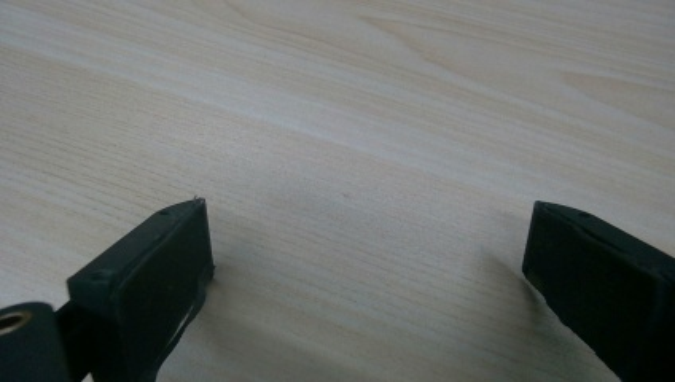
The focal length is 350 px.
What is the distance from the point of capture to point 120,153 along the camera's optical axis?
0.384 ft

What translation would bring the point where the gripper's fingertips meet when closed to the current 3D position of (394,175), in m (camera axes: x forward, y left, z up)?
(0.003, -0.010, 0.011)

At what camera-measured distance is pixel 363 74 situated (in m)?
0.138

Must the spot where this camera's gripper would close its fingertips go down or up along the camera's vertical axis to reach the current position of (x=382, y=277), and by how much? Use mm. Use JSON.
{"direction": "down", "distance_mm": 18}

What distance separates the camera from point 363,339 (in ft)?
0.299

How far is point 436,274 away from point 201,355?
0.067m

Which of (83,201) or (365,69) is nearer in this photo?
(83,201)

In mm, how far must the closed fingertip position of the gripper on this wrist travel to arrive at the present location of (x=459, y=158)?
39

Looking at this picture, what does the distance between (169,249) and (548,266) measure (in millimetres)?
82

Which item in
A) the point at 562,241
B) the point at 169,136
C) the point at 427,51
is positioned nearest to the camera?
the point at 562,241

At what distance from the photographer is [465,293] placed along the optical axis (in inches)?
3.84

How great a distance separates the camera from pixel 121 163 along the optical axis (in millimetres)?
115

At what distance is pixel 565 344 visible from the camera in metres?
0.092

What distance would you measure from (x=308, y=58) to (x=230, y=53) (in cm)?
3.2

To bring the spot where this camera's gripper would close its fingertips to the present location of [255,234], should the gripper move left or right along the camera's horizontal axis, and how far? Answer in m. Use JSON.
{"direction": "left", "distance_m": 0.033}

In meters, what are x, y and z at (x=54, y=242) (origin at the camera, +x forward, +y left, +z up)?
(0.101, 0.083, -0.015)

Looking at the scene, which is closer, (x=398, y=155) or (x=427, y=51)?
(x=398, y=155)

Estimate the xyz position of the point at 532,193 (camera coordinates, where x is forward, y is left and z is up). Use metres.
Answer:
(0.114, -0.065, -0.001)

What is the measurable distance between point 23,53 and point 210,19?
2.95 inches

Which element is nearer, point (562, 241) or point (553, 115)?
point (562, 241)

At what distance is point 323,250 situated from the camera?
103mm

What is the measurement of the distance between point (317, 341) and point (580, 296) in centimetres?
6.1

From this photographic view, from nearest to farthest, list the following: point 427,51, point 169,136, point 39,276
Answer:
1. point 39,276
2. point 169,136
3. point 427,51

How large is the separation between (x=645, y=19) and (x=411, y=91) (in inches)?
4.82

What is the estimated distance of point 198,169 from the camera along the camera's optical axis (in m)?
0.115

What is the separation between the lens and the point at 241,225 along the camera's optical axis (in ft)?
0.347

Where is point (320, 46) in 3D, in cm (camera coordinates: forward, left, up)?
(14.4, 0.7, 6.0)
